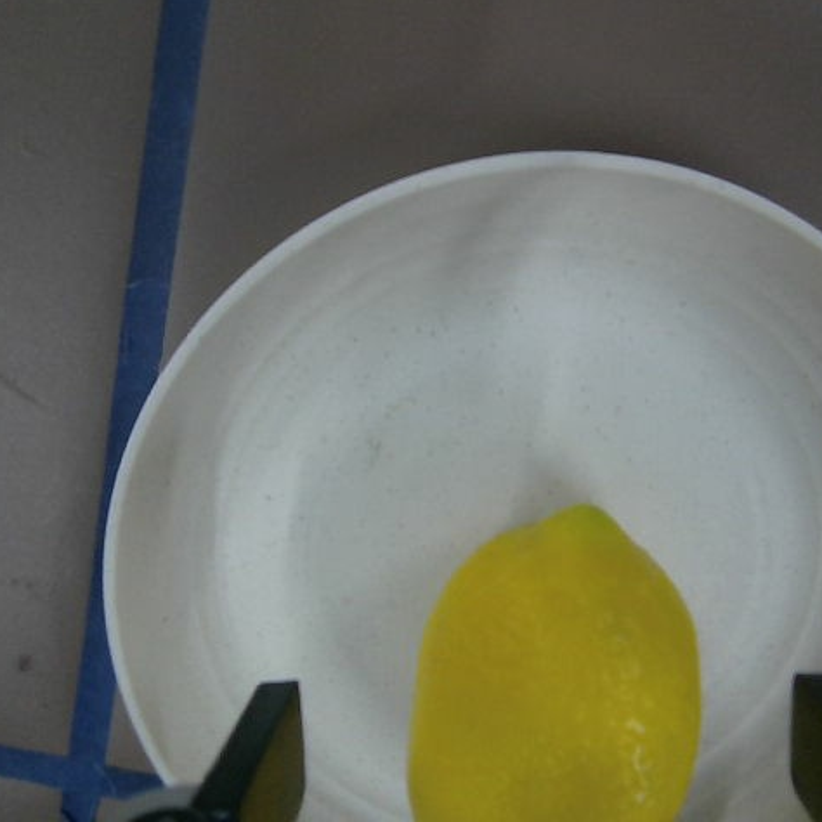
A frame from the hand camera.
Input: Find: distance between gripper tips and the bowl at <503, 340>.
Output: 7.9 cm.
